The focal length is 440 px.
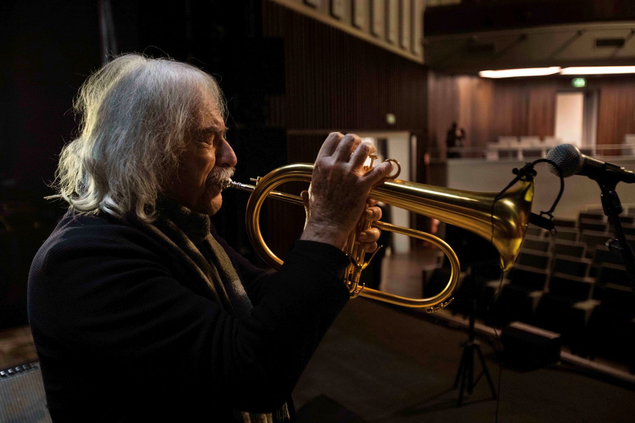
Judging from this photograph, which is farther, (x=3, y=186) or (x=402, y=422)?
(x=3, y=186)

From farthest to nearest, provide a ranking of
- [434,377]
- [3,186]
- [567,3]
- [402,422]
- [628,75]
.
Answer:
[628,75]
[567,3]
[3,186]
[434,377]
[402,422]

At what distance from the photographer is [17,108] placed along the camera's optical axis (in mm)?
3545

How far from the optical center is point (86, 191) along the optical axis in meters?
1.01

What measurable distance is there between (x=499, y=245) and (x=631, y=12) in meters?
9.42

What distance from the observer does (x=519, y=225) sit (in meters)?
1.00

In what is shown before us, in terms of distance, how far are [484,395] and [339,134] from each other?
7.89 ft

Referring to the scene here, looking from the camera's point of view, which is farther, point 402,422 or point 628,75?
point 628,75

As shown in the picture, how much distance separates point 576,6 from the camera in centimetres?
805

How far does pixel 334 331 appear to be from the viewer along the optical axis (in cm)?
368

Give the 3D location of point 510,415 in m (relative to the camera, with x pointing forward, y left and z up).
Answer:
(2.39, -1.04, -1.10)

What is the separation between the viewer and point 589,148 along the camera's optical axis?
9945mm

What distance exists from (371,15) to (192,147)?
6.95 metres

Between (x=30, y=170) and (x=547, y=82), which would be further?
(x=547, y=82)

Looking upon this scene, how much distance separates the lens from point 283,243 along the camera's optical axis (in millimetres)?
4918

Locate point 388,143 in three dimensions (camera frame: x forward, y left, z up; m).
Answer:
(8.27, -1.33, 1.26)

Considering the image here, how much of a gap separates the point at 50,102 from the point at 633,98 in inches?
522

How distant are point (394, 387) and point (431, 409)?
1.00 ft

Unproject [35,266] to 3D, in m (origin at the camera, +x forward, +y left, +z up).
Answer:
(0.83, 0.52, -0.10)

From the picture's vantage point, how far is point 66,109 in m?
3.66

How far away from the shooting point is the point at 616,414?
2291mm

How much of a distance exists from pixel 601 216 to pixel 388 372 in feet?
14.7

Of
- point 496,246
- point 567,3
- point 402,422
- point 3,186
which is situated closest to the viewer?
point 496,246
